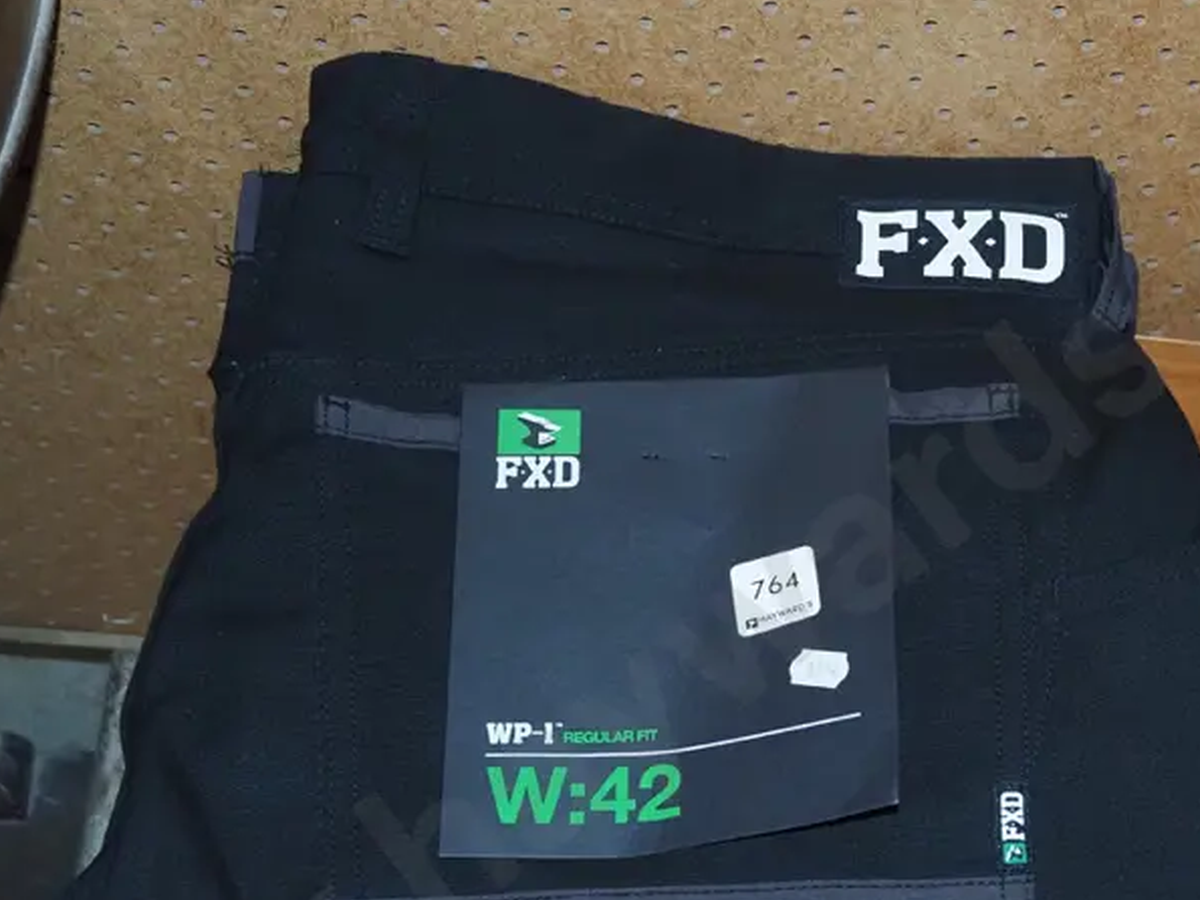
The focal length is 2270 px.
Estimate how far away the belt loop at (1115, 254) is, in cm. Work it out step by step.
Endpoints: (1112, 175), (1105, 328)
Actual size ≈ 5.3 cm
Size in the image = √((1112 - 1105)² + (328 - 175)²) = 153 px
Depth = focal length · actual size / size in the image = 2270 · 5.3 / 153 = 78.6 cm
